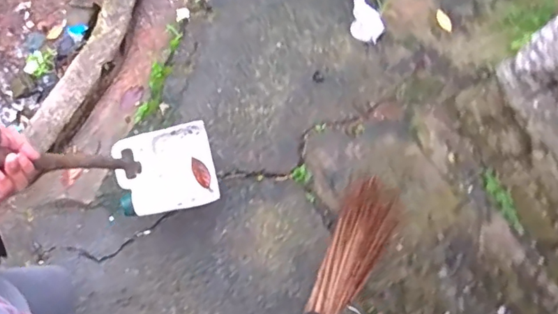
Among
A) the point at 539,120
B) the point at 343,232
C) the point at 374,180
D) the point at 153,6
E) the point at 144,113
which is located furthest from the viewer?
the point at 153,6

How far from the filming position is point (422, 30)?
5.649 ft

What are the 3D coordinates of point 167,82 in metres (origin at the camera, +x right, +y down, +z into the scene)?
(-0.343, -0.228, 1.523)

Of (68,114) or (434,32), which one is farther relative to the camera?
(434,32)

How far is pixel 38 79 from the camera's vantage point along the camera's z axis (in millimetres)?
1520

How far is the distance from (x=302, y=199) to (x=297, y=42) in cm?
51.2

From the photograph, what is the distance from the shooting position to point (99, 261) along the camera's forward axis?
4.349 ft

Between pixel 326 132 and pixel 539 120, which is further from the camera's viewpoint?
pixel 326 132

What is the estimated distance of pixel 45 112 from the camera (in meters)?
1.41

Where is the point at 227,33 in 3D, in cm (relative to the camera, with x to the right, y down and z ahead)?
(-16.4, -38.7, 157.9)

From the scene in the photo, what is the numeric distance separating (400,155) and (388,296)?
1.317ft

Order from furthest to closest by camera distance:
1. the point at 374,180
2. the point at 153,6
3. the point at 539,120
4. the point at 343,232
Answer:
the point at 153,6
the point at 539,120
the point at 374,180
the point at 343,232

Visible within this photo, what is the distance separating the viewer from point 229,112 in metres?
1.50

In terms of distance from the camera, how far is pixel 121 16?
1548mm

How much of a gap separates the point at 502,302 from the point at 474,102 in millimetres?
534

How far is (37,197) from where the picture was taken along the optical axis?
1396 mm

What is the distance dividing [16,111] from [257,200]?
80.3cm

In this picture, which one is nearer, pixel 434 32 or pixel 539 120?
pixel 539 120

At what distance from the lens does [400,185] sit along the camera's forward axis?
1.52m

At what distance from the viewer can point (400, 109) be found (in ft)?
5.34

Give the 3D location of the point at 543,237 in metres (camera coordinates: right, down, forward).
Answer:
(0.679, 0.206, 1.496)

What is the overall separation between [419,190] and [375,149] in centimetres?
16.1

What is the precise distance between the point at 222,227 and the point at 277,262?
16.7 cm
